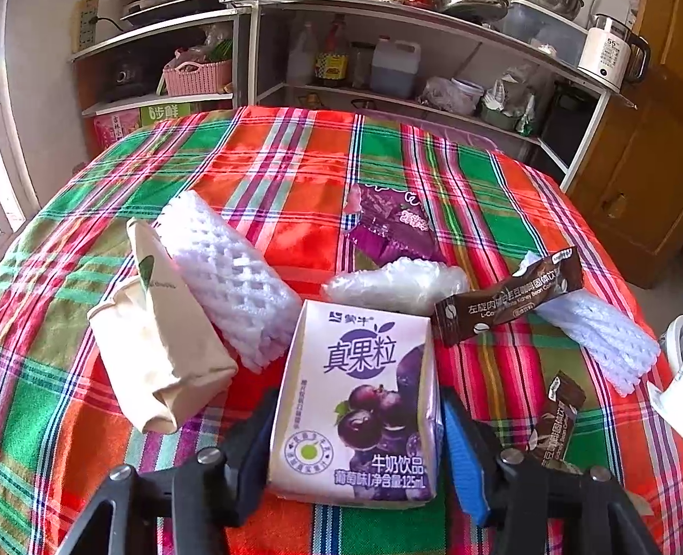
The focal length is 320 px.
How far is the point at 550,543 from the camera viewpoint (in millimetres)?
80

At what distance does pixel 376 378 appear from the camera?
0.10 m

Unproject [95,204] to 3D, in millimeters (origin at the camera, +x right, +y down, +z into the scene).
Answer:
(-215, -70, 213)

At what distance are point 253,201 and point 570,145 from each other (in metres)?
1.10

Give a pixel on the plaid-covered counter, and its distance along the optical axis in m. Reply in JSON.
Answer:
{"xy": [285, 171], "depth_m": 0.257}

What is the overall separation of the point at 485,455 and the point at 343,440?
4.2cm

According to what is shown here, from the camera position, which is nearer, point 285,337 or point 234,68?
point 285,337

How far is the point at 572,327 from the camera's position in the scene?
0.494 ft

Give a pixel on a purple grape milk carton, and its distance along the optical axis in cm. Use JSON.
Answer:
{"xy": [359, 405], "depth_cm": 9.5}

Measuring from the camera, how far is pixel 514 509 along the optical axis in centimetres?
4.9

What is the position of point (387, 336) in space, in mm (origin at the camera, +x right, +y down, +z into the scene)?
(17, 21, 114)

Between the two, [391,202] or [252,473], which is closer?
[252,473]

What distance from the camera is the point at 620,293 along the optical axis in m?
0.21

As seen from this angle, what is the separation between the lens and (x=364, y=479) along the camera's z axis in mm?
78

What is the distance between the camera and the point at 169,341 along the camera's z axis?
0.302 ft

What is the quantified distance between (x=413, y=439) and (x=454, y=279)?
0.09m

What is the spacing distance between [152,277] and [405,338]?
0.10m

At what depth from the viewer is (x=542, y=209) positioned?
27.9 centimetres

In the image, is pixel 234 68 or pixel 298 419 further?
pixel 234 68
